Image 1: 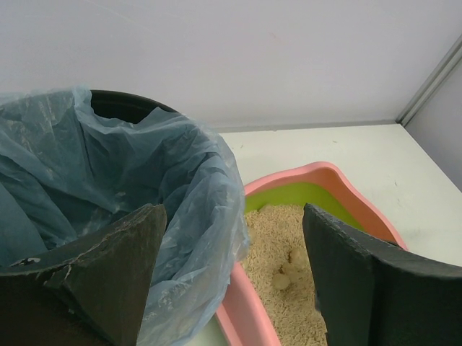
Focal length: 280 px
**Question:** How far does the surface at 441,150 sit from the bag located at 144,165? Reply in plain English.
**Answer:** Roughly 792 mm.

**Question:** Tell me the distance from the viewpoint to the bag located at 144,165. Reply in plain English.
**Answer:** Approximately 314 mm.

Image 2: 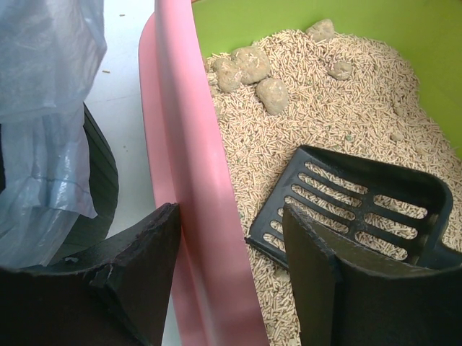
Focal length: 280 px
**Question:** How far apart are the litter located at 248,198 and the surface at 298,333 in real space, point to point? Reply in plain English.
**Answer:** ~101 mm

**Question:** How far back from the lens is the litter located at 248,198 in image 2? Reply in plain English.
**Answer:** Close to 228 mm.

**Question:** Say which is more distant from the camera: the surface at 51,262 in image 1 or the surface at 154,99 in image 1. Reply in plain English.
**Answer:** The surface at 154,99 in image 1 is further.

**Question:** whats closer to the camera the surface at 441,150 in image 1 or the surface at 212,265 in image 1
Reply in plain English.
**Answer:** That's the surface at 212,265 in image 1.

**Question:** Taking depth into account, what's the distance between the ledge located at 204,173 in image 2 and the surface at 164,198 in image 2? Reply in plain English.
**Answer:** Approximately 50 mm.

